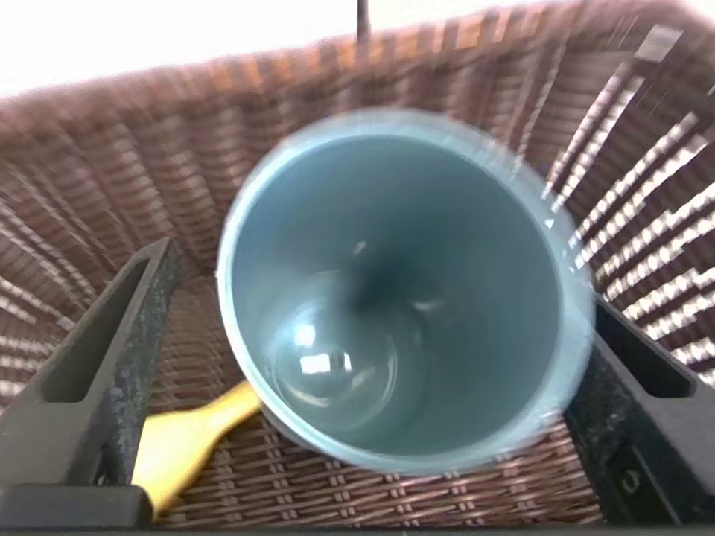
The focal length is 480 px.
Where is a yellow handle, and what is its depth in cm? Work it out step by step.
Position in the image: (176, 447)
Opposite edges: (162, 413), (209, 457)
Apparent size = √((209 - 162)² + (457 - 413)²) = 64 px
Physical size ≈ 2.6 cm
Depth = focal length · physical size / apparent size = 480 · 2.6 / 64 = 19.5 cm
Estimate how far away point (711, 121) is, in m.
0.149
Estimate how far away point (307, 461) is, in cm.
19.3
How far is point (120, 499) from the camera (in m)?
0.062
